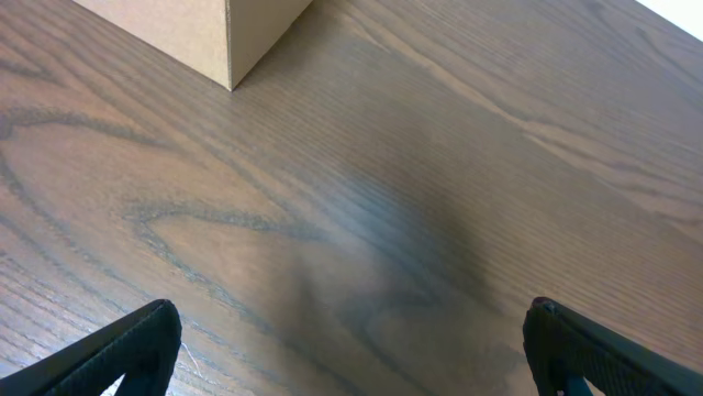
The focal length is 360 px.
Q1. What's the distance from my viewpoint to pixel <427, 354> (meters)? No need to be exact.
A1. 0.22m

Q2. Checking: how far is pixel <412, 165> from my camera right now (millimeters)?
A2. 271mm

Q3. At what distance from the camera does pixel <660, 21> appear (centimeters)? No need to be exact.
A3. 47cm

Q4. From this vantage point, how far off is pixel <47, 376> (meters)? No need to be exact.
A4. 0.06m

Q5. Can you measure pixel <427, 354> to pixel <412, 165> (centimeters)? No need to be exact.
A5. 13cm

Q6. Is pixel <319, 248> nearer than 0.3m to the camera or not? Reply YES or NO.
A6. YES

